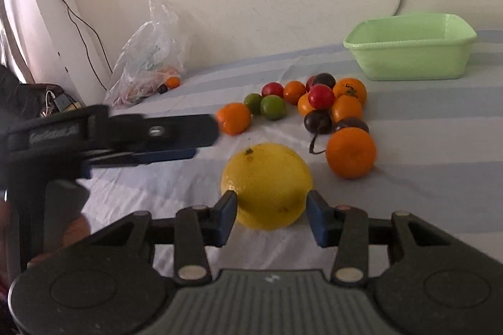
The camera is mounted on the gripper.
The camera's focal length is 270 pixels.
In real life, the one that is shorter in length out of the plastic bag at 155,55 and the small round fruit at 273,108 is the small round fruit.
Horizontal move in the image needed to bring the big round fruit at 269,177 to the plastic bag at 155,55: left.
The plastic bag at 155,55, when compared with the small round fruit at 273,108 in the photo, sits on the left.
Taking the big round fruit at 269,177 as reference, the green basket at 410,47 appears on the right side in the photo.
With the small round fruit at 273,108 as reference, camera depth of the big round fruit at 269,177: closer.
